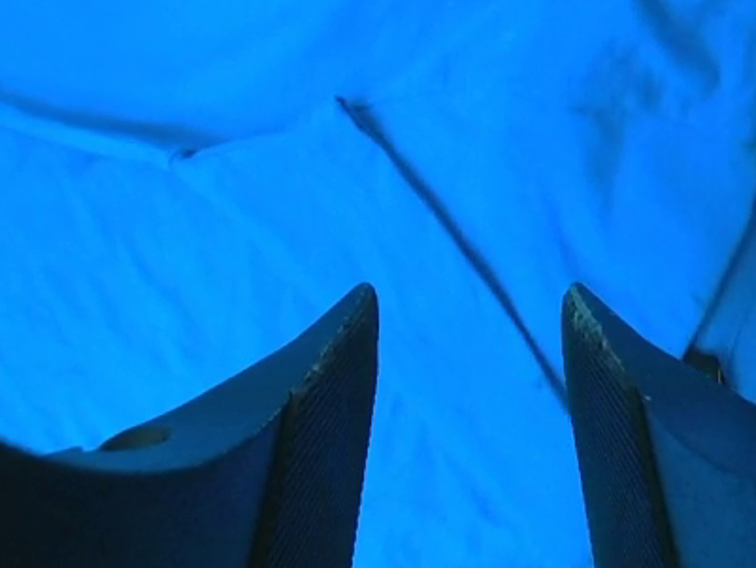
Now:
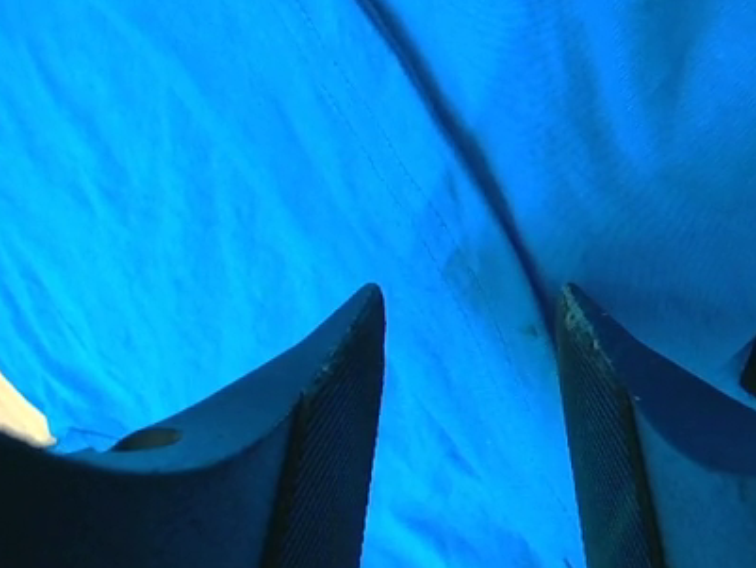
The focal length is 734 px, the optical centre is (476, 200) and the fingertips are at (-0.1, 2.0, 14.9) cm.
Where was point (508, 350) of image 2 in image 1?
[519, 400]
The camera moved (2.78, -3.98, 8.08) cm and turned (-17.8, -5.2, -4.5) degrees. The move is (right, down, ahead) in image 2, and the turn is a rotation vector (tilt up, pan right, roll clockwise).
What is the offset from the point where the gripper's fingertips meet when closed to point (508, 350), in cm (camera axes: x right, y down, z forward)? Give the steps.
Same point in image 1: (519, 400)
Lens distortion: small
Corrected for the turn = (519, 400) rotated by (17.8, 5.2, 4.5) degrees = (578, 173)
Parallax in y = 173 − 350 = -177 px
Pixels from centre = 173 − 200 = -27 px
Depth = (focal length × move down − pixels from centre × move ahead) / parallax = (734 × (-3.98) − (-27) × 8.08) / (-177) = (-2921.32 − (-218.16)) / (-177) = -2703.16 / (-177) = 15.3 cm
Right of the camera = (x − centre x) × depth / focal length = (508 − 476) × 15.3 / 734 = 0.7 cm
Down from the camera = (y − centre y) × depth / focal length = (350 − 200) × 15.3 / 734 = 3.1 cm
From the fingertips = (right, down, depth) − fingertips = (0.7, 3.1, 15.3) − (-0.1, 2.0, 14.9) = (0.8, 1.1, 0.4) cm
Between the fingers? maybe
